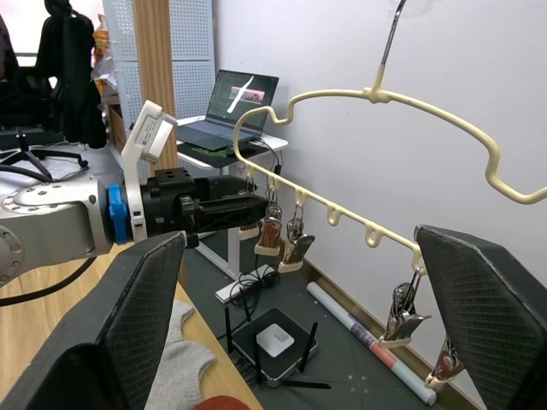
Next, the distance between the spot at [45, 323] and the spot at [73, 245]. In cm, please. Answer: Estimated: 29.6 cm.
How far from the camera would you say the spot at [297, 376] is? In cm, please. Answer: Around 106.2 cm.
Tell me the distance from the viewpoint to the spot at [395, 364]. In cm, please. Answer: About 110.3 cm from the camera.
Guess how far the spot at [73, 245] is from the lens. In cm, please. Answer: Depth: 24.0 cm.
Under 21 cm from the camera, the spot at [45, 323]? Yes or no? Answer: no
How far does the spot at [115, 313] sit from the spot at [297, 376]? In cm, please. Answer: About 113.9 cm, straight-line.
